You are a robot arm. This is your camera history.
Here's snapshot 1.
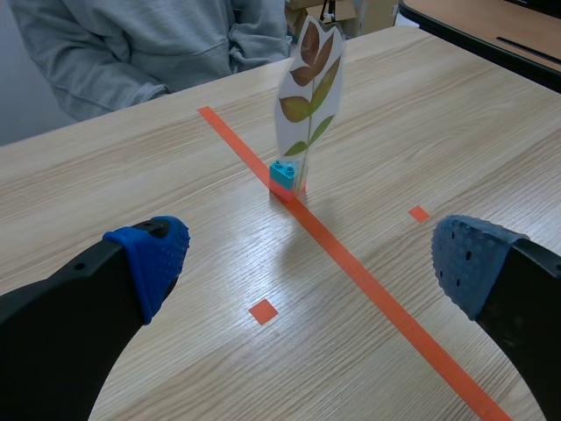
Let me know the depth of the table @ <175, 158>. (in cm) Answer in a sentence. From the viewpoint of this photo, the table @ <175, 158> is 45.5 cm away.
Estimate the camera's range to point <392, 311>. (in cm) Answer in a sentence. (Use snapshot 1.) The z-distance from the camera to point <392, 311> is 32.3 cm.
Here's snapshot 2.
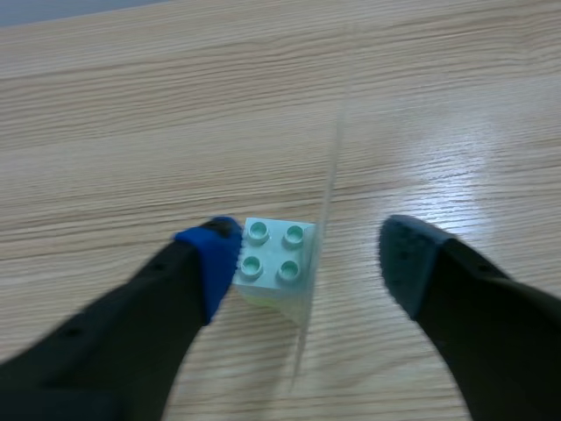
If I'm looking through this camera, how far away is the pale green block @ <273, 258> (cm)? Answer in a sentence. The estimated depth of the pale green block @ <273, 258> from the camera is 15.2 cm.
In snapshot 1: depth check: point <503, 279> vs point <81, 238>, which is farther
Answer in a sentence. Of point <503, 279> and point <81, 238>, the one with the larger depth is point <81, 238>.
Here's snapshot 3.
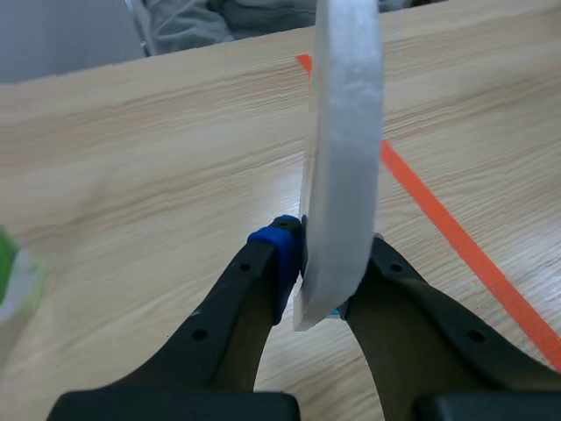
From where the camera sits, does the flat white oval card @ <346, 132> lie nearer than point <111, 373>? Yes.
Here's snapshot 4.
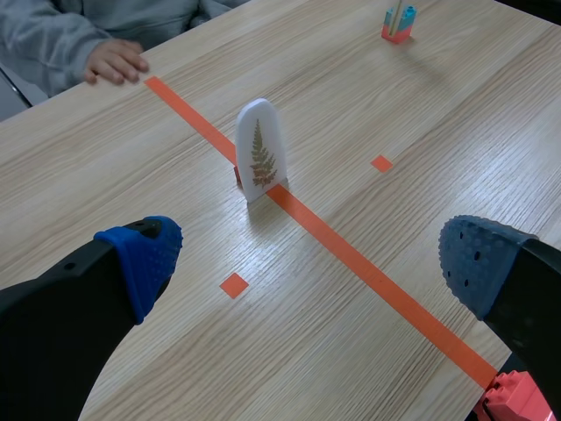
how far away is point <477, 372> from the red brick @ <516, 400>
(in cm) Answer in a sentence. Going straight from the red brick @ <516, 400> to point <477, 372> covers 3.3 cm.
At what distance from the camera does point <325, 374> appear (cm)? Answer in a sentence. In this image, the depth of point <325, 374> is roughly 28.2 cm.
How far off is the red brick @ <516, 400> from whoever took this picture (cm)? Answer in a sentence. The red brick @ <516, 400> has a depth from the camera of 24.8 cm.
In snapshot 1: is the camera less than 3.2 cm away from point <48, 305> No.
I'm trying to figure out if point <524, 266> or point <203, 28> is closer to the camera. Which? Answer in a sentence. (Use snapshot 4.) Measured from the camera, the closer of point <524, 266> and point <203, 28> is point <524, 266>.
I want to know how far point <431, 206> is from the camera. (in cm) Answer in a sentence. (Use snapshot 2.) Relative to the camera, point <431, 206> sits at a depth of 19.6 cm.
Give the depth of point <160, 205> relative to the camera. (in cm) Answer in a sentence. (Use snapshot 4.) The depth of point <160, 205> is 37.7 cm.
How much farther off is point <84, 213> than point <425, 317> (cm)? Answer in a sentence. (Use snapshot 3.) Relative to the camera, point <84, 213> is deeper than point <425, 317> by 20.7 cm.
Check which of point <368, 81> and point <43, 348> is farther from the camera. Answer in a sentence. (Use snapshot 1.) Depth comparison of point <368, 81> and point <43, 348>: the farther is point <368, 81>.
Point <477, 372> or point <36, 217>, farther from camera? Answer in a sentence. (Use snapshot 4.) Of point <477, 372> and point <36, 217>, the one with the larger depth is point <36, 217>.
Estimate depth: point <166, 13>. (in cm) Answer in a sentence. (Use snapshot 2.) Looking through the camera, point <166, 13> is about 31.0 cm away.
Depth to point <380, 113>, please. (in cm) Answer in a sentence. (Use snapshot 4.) Looking through the camera, point <380, 113> is about 44.3 cm away.
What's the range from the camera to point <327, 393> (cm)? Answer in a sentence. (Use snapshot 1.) From where the picture was taken, point <327, 393> is about 27.6 cm away.
